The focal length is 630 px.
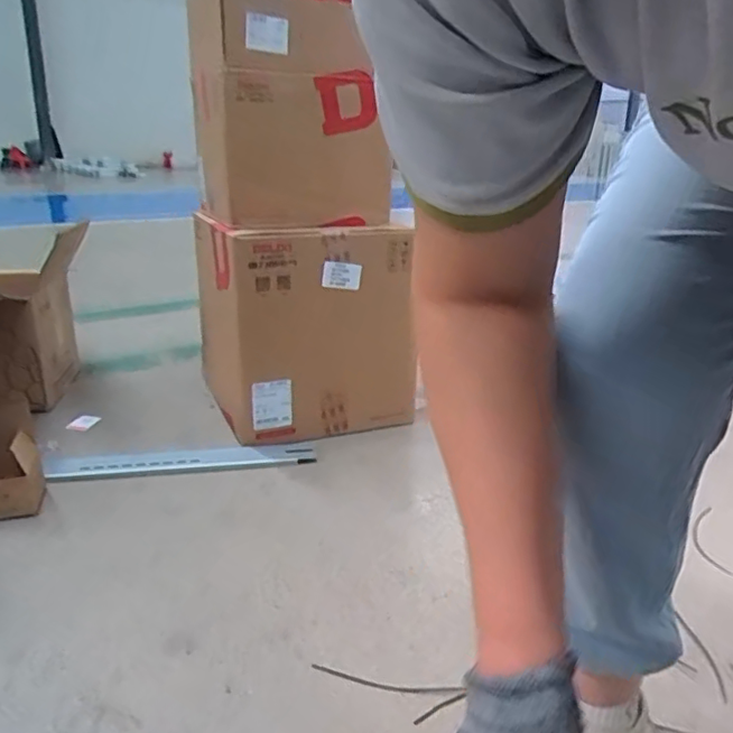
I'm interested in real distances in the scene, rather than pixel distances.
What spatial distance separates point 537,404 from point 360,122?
1.048m

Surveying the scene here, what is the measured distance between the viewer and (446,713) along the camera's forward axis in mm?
694

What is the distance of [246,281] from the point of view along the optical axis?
3.893 feet

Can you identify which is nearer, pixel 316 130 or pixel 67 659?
pixel 67 659

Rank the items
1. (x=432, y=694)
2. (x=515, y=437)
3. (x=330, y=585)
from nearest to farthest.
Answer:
1. (x=515, y=437)
2. (x=432, y=694)
3. (x=330, y=585)

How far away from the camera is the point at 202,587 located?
87.0 centimetres

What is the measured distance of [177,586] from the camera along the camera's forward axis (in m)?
0.892

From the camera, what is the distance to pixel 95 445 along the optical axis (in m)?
1.381

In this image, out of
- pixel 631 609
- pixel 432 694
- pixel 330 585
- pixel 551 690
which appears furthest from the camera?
pixel 330 585

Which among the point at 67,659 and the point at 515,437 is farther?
the point at 67,659

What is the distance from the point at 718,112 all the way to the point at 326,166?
110.0 cm

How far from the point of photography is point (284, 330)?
1.233 m

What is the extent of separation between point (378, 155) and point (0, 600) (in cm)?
104.1

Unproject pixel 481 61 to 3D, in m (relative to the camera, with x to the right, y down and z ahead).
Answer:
(0.042, -0.113, 0.234)

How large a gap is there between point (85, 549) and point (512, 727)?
2.823 feet

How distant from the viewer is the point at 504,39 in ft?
0.749

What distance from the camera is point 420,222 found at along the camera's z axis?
38.0 cm

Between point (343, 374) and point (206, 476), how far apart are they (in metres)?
0.340

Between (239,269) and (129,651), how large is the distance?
26.30 inches

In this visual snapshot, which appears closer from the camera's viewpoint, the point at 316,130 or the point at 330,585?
the point at 330,585

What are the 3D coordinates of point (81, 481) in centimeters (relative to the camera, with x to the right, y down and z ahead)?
(-52.0, 20.9, 115.7)

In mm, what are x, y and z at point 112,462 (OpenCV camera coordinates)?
(-474, 179, 1185)

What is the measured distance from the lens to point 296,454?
124.5cm
